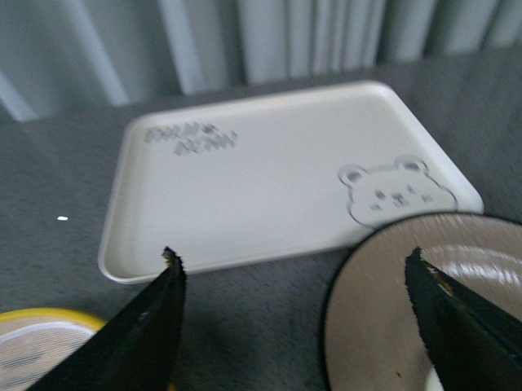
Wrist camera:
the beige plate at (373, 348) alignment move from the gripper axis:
right by 2.7 inches, then down by 5.1 inches
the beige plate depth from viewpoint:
8.7 inches
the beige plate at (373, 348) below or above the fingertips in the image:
below
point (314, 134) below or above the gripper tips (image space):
above
